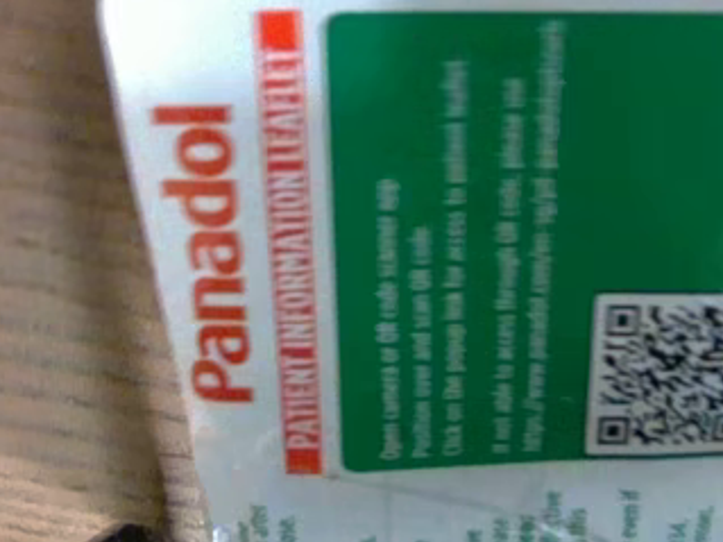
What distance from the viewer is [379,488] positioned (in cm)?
5.6

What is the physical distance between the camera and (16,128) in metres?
0.083

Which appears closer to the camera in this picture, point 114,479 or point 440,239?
point 440,239

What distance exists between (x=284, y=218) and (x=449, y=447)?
0.021 m

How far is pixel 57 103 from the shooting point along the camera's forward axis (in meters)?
0.082

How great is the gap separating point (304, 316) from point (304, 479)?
0.53 inches

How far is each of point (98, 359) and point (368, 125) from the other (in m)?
0.058

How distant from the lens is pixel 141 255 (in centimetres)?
8.7

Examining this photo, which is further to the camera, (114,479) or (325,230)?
(114,479)

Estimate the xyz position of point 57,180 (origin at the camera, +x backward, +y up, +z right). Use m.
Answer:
(-0.085, 0.010, -0.034)

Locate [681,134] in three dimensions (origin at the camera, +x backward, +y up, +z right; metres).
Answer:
(-0.047, 0.009, 0.021)

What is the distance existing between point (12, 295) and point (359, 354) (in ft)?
0.183

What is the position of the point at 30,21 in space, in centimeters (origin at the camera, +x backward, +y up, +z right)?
(-7.9, 2.6, -3.4)

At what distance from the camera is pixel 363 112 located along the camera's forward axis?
0.156 feet

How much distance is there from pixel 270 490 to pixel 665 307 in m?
0.032

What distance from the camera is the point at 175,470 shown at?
0.096 metres

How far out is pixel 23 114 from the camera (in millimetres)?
83

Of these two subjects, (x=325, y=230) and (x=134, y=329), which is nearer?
(x=325, y=230)

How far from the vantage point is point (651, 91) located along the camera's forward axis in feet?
0.151

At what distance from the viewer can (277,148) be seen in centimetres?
4.9
